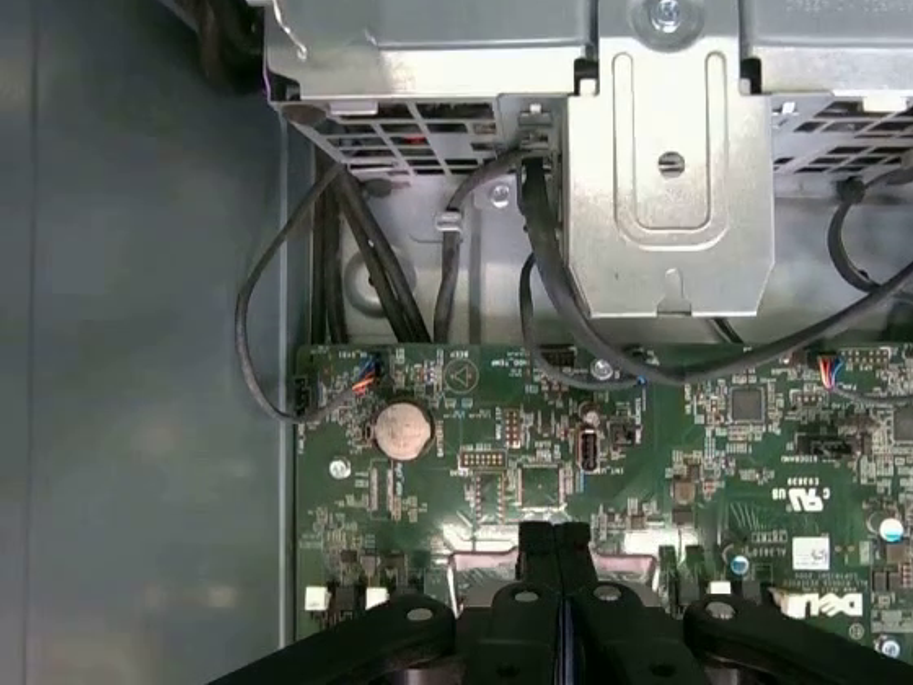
<question>Give me the width of the coin battery at (401, 426), please. Reply in plain English.</question>
<answer>I'd put it at 2.0 centimeters.</answer>
<question>What is the distance between the coin battery at (401, 426) and the motherboard at (734, 439), measured point to point? Reply in plain English.</question>
<answer>Roughly 11.8 centimeters.</answer>
<question>Distance of the motherboard at (734, 439) from the lens? Reply in plain English.</question>
<answer>Its depth is about 23.1 centimeters.</answer>
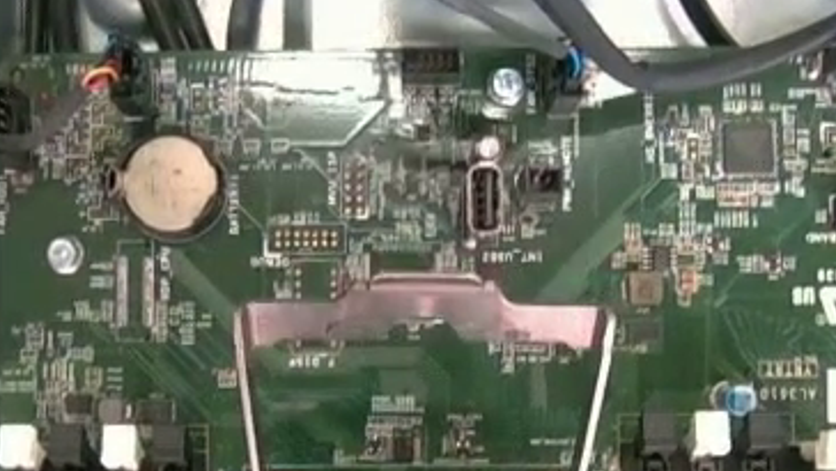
<question>What is the distance between the coin battery at (171, 184) and the cpu cover at (421, 304), measured point to point? Reply in plain English.</question>
<answer>Roughly 5.8 centimeters.</answer>
<question>Distance of the cpu cover at (421, 304) from the lens? Reply in plain English.</question>
<answer>Its depth is about 19.3 centimeters.</answer>
